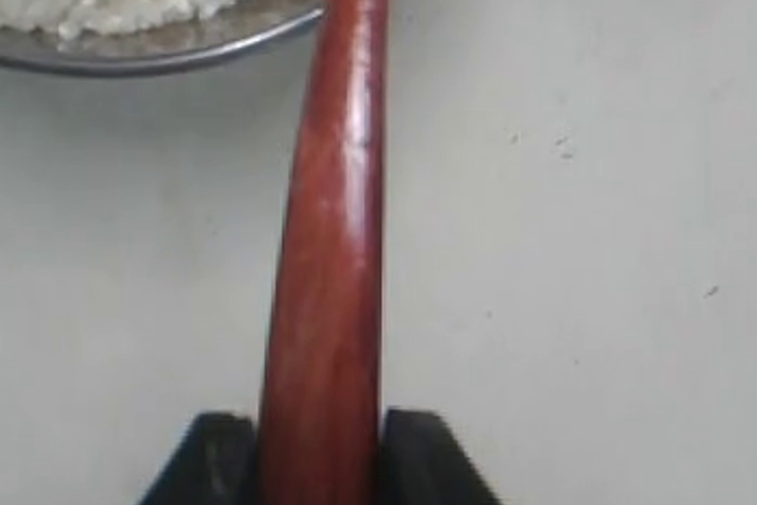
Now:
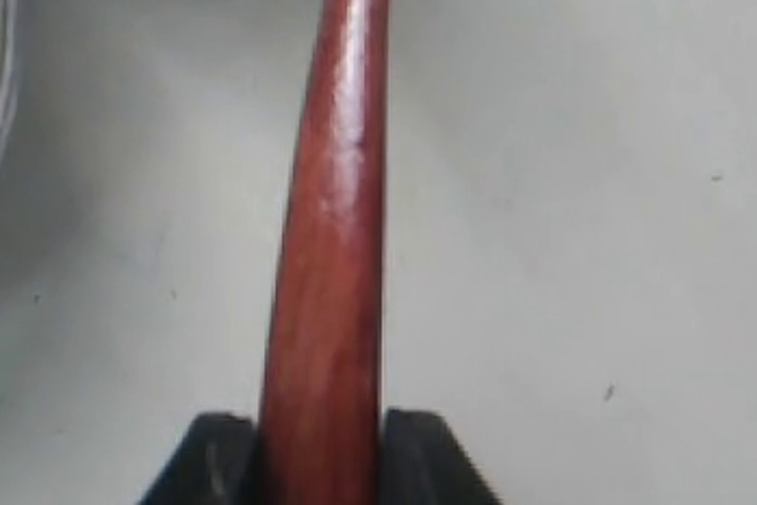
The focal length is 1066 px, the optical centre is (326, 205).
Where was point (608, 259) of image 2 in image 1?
out of view
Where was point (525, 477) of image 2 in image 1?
[613, 332]
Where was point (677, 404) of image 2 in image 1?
[751, 318]
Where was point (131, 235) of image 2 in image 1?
[414, 0]
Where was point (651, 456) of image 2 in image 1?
[712, 352]
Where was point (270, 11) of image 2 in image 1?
out of view
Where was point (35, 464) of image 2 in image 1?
[259, 170]
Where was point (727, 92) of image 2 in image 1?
out of view
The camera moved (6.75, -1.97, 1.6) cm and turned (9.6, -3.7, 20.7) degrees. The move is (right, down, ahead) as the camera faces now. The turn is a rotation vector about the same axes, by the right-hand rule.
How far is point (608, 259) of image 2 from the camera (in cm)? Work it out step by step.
Same point in image 1: out of view, so can't triangulate
Depth by eye ≈ 28.4 cm
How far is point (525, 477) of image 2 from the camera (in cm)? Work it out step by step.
Same point in image 1: (613, 332)
Lens distortion: small
With the camera's turn undone = (613, 332) rotated by (-9.6, 3.7, -20.7) degrees = (756, 390)
Disparity in x = 756 − 525 = 231 px
Pixels from centre = 756 − 326 = 430 px
Depth = (focal length × move right − pixels from centre × move ahead) / disparity = (1066 × 6.75 − 430 × 1.6) / 231 = (7195.5 − 688) / 231 = 6507.5 / 231 = 28.2 cm
